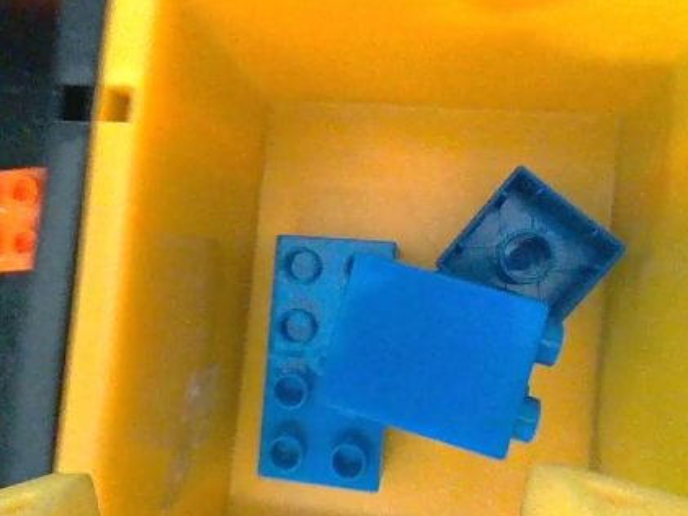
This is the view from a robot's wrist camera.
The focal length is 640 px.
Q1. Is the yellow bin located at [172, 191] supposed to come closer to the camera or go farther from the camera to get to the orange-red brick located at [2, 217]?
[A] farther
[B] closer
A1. [A] farther

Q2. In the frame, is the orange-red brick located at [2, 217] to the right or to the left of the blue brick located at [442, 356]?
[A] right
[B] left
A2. [B] left

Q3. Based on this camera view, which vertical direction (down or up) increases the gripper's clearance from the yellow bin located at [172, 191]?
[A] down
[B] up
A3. [A] down

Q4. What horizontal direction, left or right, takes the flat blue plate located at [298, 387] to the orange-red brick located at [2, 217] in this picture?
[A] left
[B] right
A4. [A] left

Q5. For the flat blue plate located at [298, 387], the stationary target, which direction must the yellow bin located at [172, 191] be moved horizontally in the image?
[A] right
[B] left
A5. [A] right

